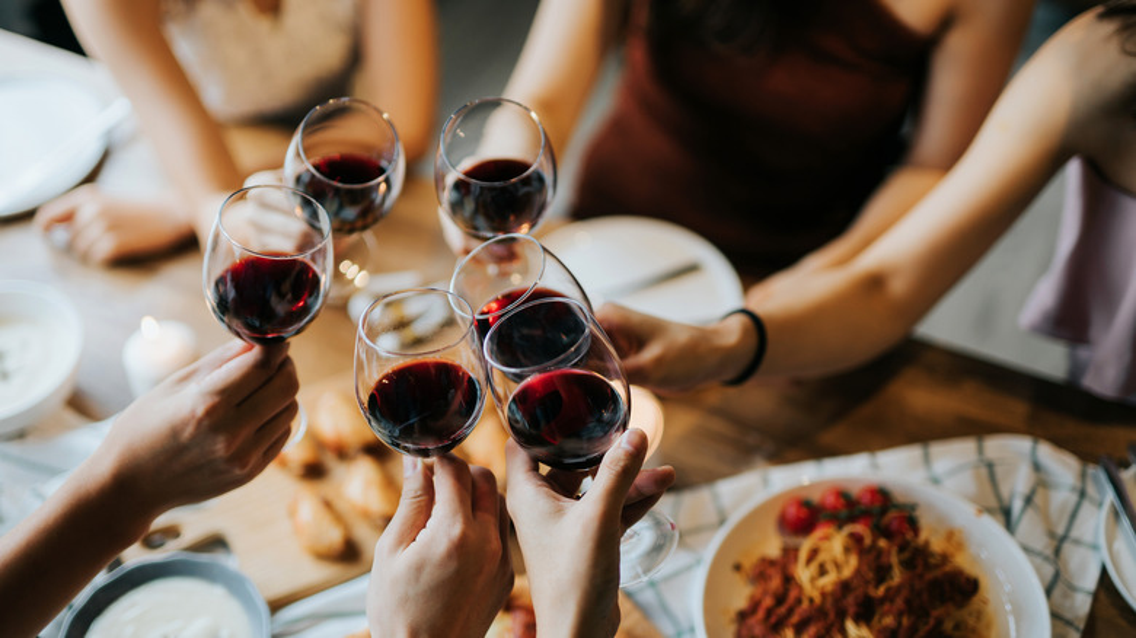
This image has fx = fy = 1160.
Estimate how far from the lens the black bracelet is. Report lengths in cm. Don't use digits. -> One hundred four centimetres.
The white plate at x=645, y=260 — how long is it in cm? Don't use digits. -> Twenty-one centimetres.
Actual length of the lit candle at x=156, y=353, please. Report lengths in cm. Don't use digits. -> Eight centimetres.
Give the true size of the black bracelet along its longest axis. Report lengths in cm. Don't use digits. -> Six centimetres.
